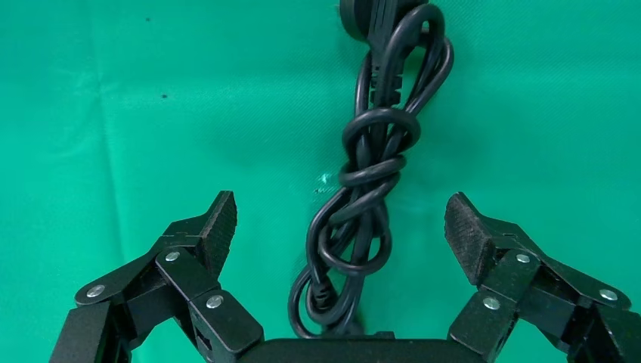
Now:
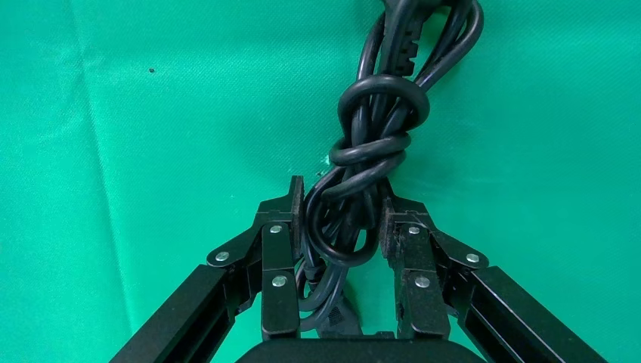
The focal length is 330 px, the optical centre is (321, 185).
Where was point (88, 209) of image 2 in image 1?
[98, 223]
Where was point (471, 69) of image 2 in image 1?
[448, 100]
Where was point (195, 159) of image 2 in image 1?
[202, 177]
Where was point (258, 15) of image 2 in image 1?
[262, 50]
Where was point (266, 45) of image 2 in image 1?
[269, 76]
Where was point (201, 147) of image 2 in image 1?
[208, 165]
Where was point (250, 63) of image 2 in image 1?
[255, 92]
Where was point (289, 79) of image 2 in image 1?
[290, 106]
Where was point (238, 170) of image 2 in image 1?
[242, 186]
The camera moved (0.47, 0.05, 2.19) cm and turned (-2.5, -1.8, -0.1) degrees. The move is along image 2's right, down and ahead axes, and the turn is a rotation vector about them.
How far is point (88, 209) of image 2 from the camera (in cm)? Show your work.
In image 1: (98, 223)
Lens distortion: small
Without the rotation = (98, 223) rotated by (2.5, 1.8, 0.1) degrees = (114, 207)
Shift in x = 114 - 88 = 26 px
Pixels from centre = 114 - 321 = -207 px
Depth = (focal length * move right - pixels from centre * move ahead) / shift = (330 * 0.47 - (-207) * 2.19) / 26 = (155.1 - (-453.33)) / 26 = 608.43 / 26 = 23.4 cm
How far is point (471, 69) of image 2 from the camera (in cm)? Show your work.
In image 1: (448, 100)
Lens distortion: small
Without the rotation = (448, 100) rotated by (2.5, 1.8, 0.1) degrees = (462, 83)
Shift in y = 83 - 69 = 14 px
Pixels from centre = 83 - 185 = -102 px
Depth = (focal length * move down - pixels from centre * move ahead) / shift = (330 * 0.05 - (-102) * 2.19) / 14 = (16.5 - (-223.38)) / 14 = 239.88 / 14 = 17.1 cm
